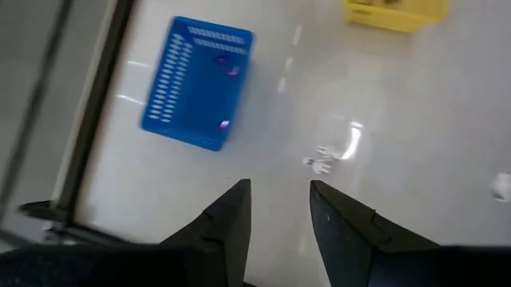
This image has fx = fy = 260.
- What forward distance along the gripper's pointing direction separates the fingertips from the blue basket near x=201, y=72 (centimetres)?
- 29.1 centimeters or so.
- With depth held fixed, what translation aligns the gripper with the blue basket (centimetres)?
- Approximately 9.3 centimeters left and 2.7 centimeters up.
